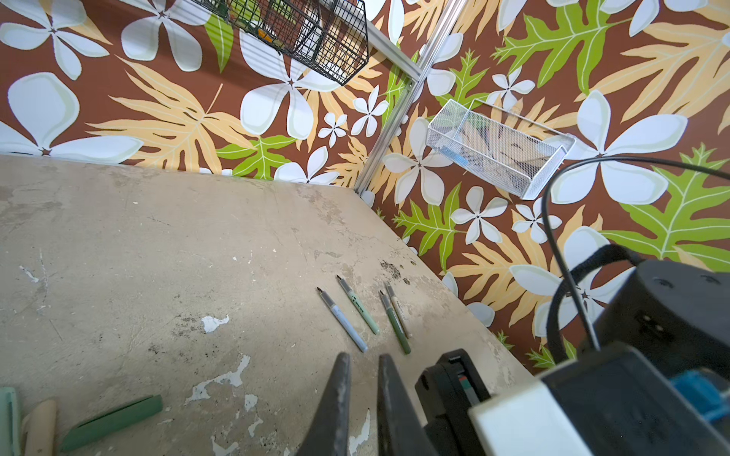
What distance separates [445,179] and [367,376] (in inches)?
21.97

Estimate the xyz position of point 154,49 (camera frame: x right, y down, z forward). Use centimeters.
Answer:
(-32.7, -25.7, 39.9)

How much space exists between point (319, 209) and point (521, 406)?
61.3 cm

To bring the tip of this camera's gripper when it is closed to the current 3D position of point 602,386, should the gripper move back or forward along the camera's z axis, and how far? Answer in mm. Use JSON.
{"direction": "back", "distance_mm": 30}

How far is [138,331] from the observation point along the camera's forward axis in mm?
265

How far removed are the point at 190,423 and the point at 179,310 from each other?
0.383 feet

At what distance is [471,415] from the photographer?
0.072 meters

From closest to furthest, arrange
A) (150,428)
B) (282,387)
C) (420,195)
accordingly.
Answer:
(150,428) < (282,387) < (420,195)

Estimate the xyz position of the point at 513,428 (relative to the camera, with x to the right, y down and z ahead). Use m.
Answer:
(0.038, 0.048, 0.064)

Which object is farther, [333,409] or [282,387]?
[282,387]

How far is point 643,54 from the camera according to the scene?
48.2cm

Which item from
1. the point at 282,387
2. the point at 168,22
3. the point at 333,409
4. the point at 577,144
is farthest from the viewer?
the point at 577,144

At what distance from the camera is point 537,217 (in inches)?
23.73

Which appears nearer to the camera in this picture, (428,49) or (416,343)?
(416,343)

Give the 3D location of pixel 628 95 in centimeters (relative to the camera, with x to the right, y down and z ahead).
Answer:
(51.6, -23.6, 49.7)

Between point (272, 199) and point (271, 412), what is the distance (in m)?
0.408

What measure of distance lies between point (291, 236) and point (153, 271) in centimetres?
22.7

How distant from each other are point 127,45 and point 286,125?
29.3 cm

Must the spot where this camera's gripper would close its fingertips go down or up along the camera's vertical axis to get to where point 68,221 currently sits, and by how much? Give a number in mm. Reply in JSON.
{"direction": "up", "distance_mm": 55}

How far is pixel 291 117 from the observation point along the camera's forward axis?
0.615 m

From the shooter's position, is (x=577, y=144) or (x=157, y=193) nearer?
(x=157, y=193)

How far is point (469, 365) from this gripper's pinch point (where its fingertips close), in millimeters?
79

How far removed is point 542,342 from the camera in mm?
606

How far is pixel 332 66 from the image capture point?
0.583 meters

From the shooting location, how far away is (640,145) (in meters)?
0.489

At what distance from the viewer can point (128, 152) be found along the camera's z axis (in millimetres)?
457

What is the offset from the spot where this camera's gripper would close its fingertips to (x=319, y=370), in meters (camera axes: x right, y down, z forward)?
(-0.055, 0.124, 0.236)
